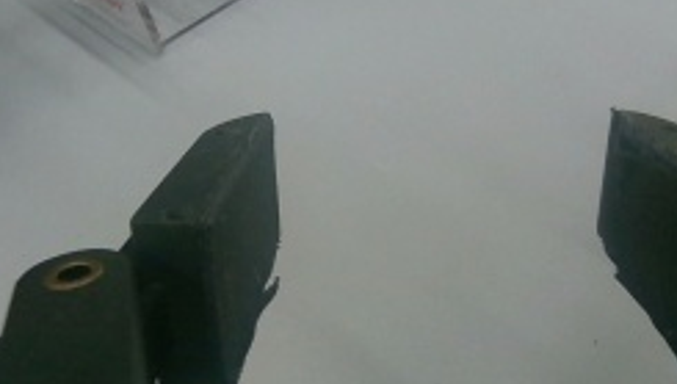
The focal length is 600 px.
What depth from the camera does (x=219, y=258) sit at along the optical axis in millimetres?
76

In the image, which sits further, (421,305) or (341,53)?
(341,53)

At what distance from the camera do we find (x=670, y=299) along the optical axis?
0.08m

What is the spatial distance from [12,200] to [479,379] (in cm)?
18.5

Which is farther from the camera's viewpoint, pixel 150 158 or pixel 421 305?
pixel 150 158

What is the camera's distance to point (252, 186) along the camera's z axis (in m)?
0.09

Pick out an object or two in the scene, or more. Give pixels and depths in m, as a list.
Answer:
- bare white table (440, 40): 0.271 m

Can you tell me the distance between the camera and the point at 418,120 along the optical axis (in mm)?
241

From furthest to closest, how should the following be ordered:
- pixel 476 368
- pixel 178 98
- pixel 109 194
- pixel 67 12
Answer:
pixel 67 12, pixel 178 98, pixel 109 194, pixel 476 368

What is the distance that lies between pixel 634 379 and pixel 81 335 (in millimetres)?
156

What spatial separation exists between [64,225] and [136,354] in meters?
0.19

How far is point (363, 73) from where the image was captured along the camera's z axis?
0.26m

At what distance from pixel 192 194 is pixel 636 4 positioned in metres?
0.27

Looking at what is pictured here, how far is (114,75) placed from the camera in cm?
28.1

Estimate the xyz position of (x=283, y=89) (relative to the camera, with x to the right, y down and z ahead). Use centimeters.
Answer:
(-2.3, -4.4, 26.2)

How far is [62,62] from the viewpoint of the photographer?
293 mm

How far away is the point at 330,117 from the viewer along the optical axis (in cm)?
24.8

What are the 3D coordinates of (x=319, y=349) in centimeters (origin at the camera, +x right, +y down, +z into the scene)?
(-0.5, 4.8, 18.6)
